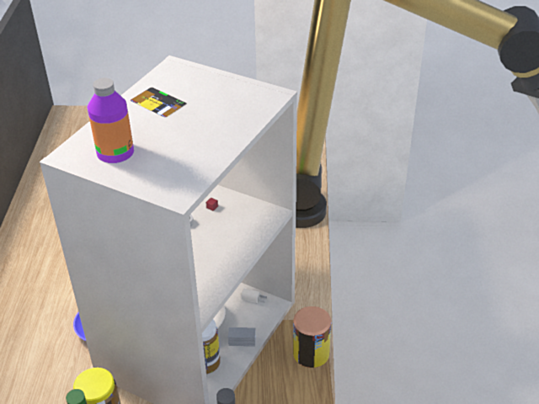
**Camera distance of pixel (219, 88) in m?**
~1.37 m

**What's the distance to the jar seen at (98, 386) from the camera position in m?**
~1.40 m

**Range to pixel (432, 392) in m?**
~2.43 m

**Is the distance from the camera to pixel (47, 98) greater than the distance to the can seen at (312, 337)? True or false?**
true

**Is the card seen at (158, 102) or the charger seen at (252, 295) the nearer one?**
the card

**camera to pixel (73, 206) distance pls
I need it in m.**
~1.25 m

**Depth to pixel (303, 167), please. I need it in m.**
~1.81 m

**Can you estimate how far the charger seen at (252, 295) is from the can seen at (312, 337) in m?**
~0.22 m

